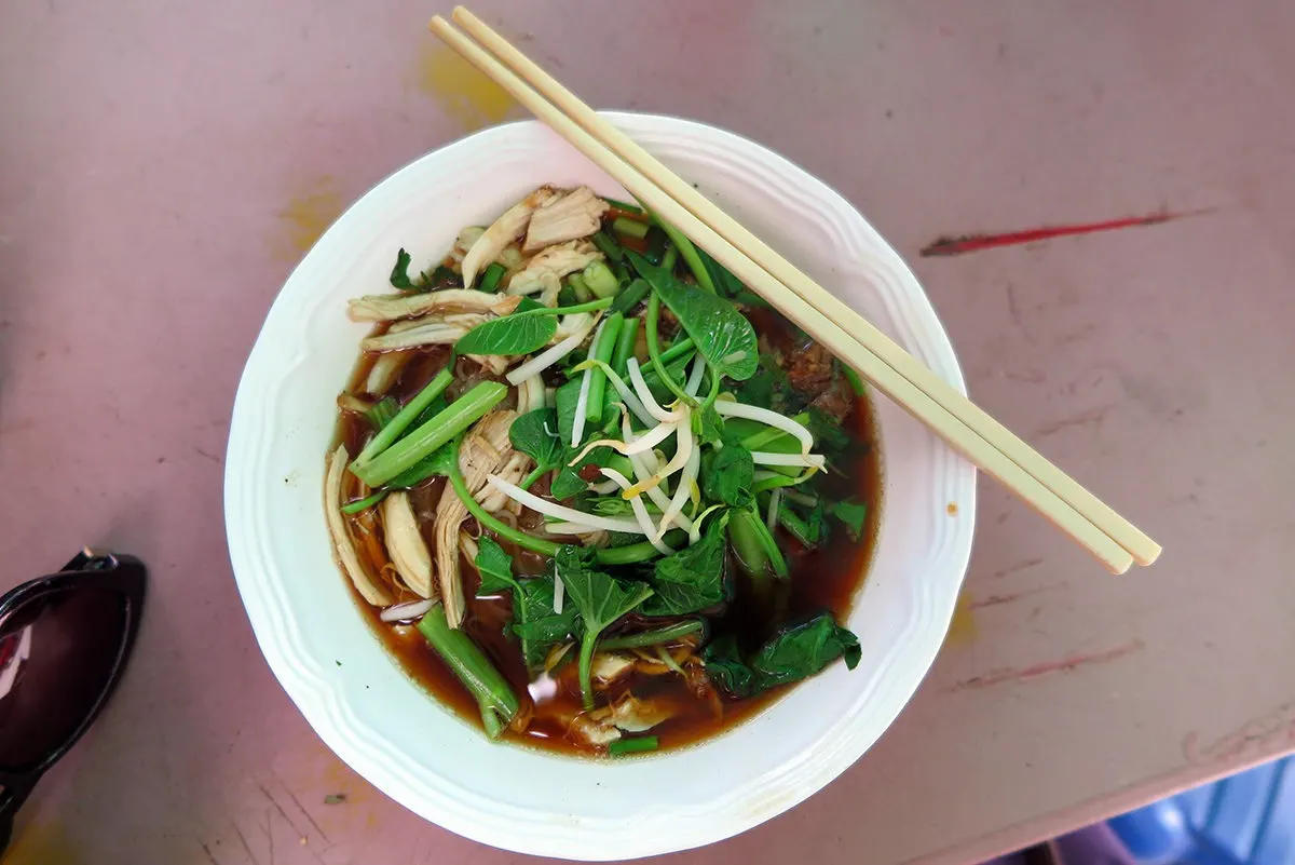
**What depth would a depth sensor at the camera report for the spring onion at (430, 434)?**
24.2 cm

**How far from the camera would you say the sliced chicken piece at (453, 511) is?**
24.8 cm

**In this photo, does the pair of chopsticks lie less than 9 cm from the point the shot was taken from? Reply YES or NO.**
NO

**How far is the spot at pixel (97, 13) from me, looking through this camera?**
28.5 cm

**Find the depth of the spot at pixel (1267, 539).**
28.3 cm

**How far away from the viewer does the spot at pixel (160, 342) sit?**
27.6 cm

